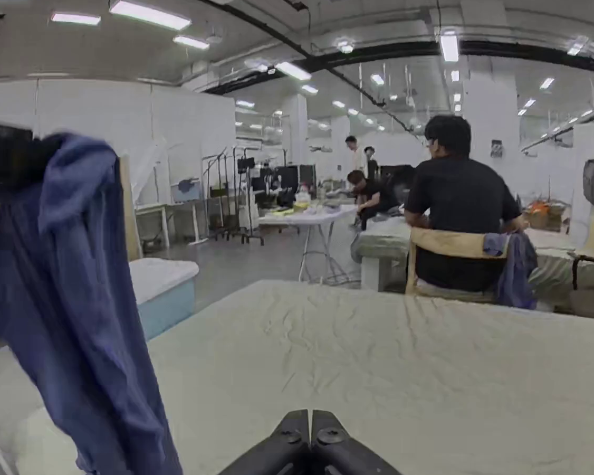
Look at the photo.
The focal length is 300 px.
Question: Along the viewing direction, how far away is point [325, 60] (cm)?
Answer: roughly 607.7 centimetres

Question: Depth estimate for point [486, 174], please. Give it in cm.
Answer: roughly 113.7 centimetres

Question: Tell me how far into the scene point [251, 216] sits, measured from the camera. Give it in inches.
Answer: roughly 213.6 inches

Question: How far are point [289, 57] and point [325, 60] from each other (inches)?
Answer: roughly 48.7 inches

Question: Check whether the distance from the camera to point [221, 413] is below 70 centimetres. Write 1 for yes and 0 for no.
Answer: 1

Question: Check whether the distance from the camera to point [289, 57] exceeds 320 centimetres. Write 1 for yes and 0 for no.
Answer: 1

